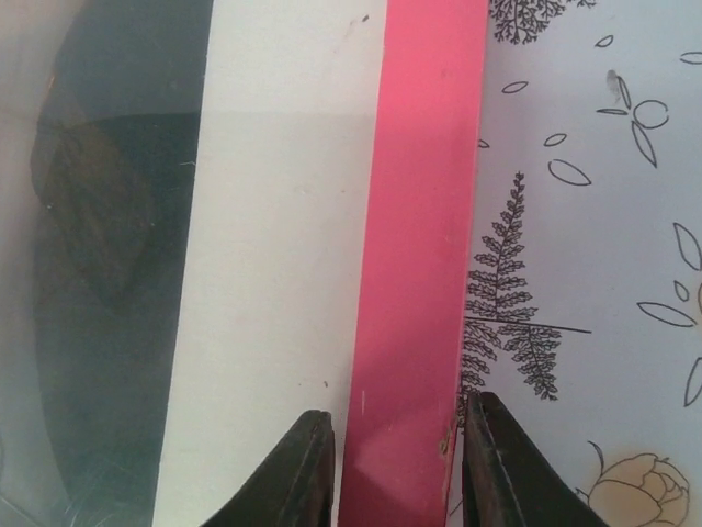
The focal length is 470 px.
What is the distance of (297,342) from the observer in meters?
0.112

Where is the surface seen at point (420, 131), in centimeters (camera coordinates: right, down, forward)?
(1.4, -2.6, 9.4)

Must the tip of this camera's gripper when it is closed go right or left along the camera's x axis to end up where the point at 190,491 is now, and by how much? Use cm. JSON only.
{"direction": "left", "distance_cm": 4.6}

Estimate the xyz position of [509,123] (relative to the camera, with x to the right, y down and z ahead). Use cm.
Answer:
(3.6, -3.2, 10.6)

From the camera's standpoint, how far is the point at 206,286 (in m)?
0.121

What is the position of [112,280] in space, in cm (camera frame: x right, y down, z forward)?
(-6.4, 0.5, 12.9)

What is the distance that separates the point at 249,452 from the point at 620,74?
0.122 metres

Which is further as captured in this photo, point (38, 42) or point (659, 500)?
point (38, 42)

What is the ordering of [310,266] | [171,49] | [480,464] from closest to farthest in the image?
1. [480,464]
2. [310,266]
3. [171,49]

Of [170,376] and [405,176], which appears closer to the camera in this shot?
[405,176]

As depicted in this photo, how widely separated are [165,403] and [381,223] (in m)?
0.076

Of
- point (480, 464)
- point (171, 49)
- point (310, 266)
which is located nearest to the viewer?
point (480, 464)

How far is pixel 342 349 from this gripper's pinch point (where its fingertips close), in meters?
0.021

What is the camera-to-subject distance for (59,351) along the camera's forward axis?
134 mm

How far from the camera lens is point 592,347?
9.7 centimetres

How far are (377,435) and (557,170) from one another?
0.068 meters

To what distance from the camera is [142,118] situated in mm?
132

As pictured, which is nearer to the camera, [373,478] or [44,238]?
[373,478]

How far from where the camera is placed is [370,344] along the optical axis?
0.092m

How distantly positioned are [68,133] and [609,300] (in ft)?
0.493

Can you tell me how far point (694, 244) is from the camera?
94 mm

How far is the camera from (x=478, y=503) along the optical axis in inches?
3.38

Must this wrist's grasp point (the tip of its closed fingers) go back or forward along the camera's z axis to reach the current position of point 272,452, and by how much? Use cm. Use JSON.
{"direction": "back", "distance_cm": 2.3}

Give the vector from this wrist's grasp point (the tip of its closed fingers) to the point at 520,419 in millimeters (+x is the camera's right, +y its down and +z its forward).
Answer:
(31, -1, 5)

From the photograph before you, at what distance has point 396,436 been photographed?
0.089 m

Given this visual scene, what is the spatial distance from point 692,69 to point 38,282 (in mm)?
174

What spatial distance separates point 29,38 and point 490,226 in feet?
0.494
